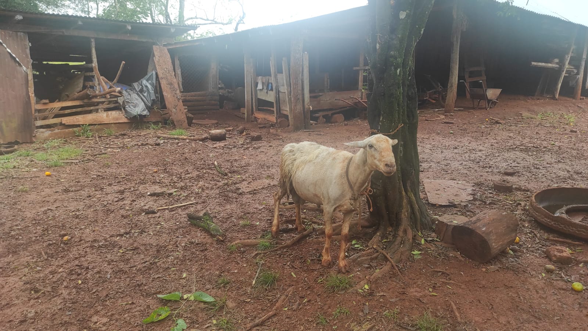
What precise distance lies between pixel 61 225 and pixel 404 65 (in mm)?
5185

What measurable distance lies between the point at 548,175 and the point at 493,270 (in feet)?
13.6

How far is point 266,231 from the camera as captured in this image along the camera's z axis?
486 centimetres

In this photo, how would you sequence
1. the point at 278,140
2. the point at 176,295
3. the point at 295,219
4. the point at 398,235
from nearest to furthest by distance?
the point at 176,295, the point at 398,235, the point at 295,219, the point at 278,140

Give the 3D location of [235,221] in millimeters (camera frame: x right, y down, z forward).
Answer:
(-882, 838, 5211)

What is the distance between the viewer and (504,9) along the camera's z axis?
14.8ft

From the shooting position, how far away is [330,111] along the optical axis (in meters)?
14.4

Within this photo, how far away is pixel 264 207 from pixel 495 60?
16.9m

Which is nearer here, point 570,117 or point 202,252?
point 202,252

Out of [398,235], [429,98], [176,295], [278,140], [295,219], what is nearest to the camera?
[176,295]

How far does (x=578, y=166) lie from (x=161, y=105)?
47.2ft

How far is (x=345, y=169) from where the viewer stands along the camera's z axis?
3803 mm

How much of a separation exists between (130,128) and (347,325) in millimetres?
11394

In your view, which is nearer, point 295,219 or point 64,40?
point 295,219

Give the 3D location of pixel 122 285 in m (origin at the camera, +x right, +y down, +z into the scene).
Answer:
(-1.86, 1.31, 3.76)

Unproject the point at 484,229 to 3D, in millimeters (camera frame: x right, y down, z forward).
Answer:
(2052, 685, 3721)

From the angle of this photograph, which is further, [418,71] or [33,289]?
[418,71]

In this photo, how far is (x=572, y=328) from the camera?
2.88 meters

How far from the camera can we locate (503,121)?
39.7ft

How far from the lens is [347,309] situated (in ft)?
10.8

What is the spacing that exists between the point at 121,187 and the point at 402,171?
16.9 feet

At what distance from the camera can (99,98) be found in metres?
11.9

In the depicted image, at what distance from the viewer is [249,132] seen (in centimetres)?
1227
